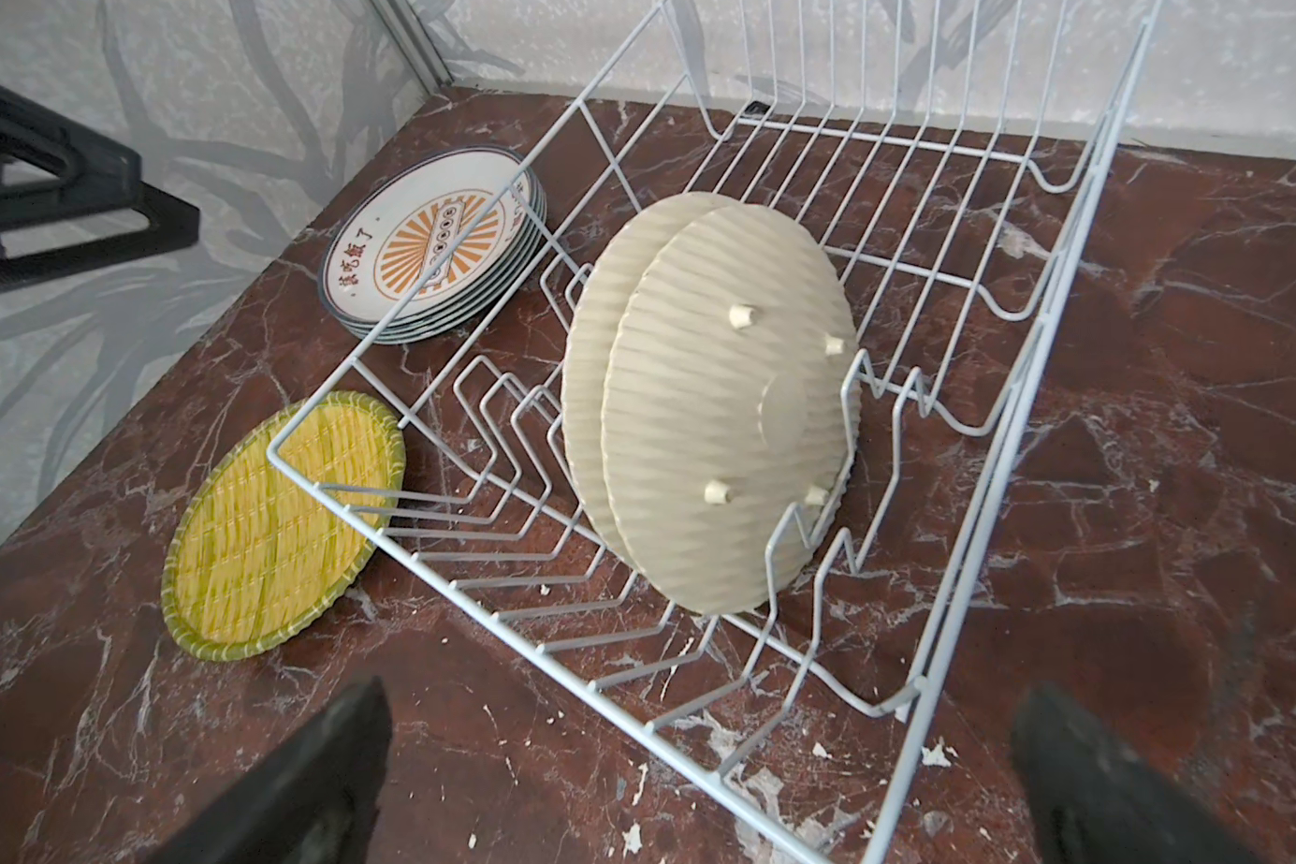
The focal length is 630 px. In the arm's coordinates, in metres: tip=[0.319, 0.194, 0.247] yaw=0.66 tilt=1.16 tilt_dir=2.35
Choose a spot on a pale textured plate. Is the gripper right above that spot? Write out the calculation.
Pale textured plate: pixel (724, 421)
Where the gripper would land: (847, 833)
Offset right in the picture ≈ -0.022 m
Offset up in the picture ≈ 0.126 m
Picture right, in the arm's axes = (cos(yaw), sin(yaw)) = (cos(0.66), sin(0.66)) = (0.790, 0.613)
Picture up, in the arm's axes = (-sin(yaw), cos(yaw)) = (-0.613, 0.790)
Move = offset right × picture right + offset up × picture up = -0.022 × (0.790, 0.613) + 0.126 × (-0.613, 0.790) = (-0.095, 0.086) m
Goal = tip + move = (0.319, 0.194) + (-0.095, 0.086) = (0.224, 0.280) m
Distance to move = √((-0.095)² + 0.086²) = 0.128 m
Lined up (within 0.02 m)? 0.128 ≥ 0.02, so no
